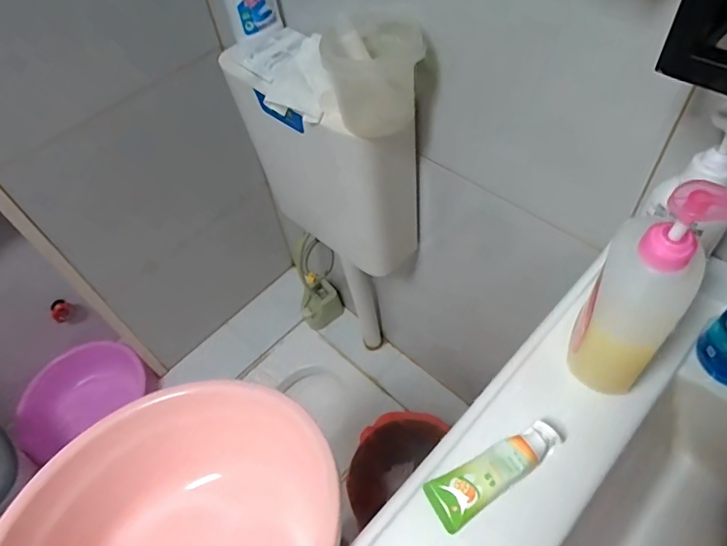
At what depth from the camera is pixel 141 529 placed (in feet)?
1.83

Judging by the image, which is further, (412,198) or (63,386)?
(63,386)

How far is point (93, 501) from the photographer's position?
0.55m

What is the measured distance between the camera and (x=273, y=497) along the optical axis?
58.3 cm

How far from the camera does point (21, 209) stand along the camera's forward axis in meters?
1.11

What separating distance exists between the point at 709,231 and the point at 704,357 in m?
0.13

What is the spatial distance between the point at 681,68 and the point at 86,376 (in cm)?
162.7

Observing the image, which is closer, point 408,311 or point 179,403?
point 179,403

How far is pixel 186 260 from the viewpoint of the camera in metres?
1.53

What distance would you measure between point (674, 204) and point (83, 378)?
1604 mm

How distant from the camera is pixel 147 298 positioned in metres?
1.52

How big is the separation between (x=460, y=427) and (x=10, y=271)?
121.8cm

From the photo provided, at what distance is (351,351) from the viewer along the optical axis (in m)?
1.52

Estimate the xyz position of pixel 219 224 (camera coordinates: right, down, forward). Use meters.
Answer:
(-0.444, -0.149, 1.570)

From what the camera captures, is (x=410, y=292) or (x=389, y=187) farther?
(x=410, y=292)

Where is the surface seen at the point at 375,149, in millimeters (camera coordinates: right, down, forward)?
(17, -174, 711)

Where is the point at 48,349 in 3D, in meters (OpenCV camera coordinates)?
(-0.878, 0.213, 1.425)

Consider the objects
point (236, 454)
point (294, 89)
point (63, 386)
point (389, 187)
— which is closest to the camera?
point (236, 454)

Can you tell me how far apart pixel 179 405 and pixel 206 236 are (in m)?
1.03

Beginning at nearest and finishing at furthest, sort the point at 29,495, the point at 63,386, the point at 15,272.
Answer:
the point at 29,495 → the point at 15,272 → the point at 63,386

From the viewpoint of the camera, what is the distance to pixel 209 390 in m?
0.60

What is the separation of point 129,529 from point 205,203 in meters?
1.12

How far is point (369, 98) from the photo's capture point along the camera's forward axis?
648 millimetres
